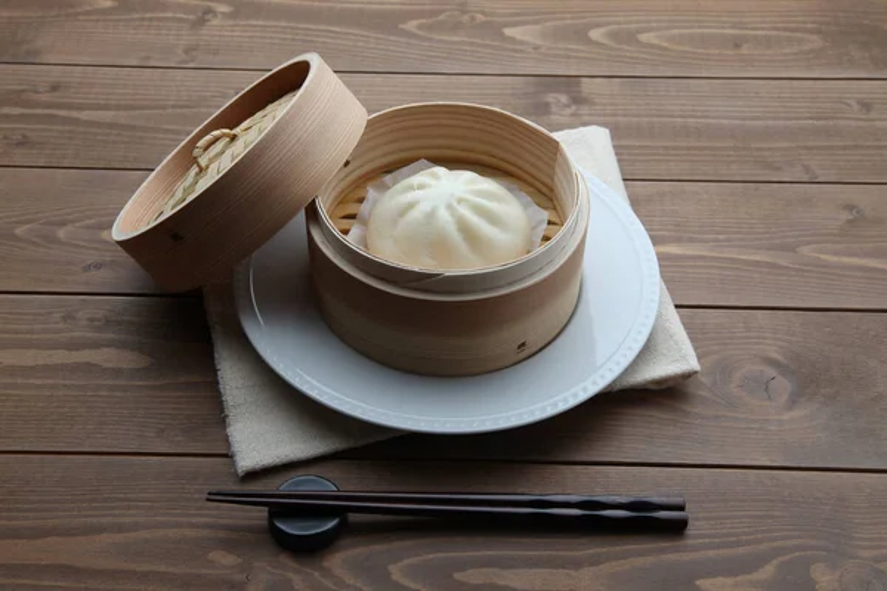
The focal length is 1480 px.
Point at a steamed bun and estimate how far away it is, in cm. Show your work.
Position in the image: (448, 222)
Opposite edges: (368, 220), (529, 225)
Size in the image = sqrt((529 - 368)**2 + (225 - 220)**2) = 161 px
Actual size ~ 8.4 cm
Depth = focal length * actual size / size in the image = 1480 * 8.4 / 161 = 77.2 cm
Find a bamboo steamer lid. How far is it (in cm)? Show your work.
Position in the image: (240, 175)
Opposite edges: (139, 263), (343, 86)
Size in the image = sqrt((343 - 139)**2 + (263 - 86)**2) = 270 px
Actual size ~ 13.8 cm
Depth = focal length * actual size / size in the image = 1480 * 13.8 / 270 = 75.6 cm
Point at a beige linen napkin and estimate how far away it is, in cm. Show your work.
Position in the image: (324, 429)
Opposite edges: (226, 415), (665, 291)
Size in the image = sqrt((665 - 226)**2 + (415 - 291)**2) = 456 px
Actual size ~ 23.9 cm
Depth = focal length * actual size / size in the image = 1480 * 23.9 / 456 = 77.6 cm
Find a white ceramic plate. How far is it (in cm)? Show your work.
Position in the image: (460, 398)
Opposite edges: (259, 350), (652, 324)
Size in the image = sqrt((652 - 259)**2 + (350 - 324)**2) = 394 px
Actual size ~ 20.7 cm
Depth = focal length * actual size / size in the image = 1480 * 20.7 / 394 = 77.8 cm
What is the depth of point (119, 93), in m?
0.971
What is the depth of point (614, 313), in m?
0.797
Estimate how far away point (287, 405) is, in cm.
76.9
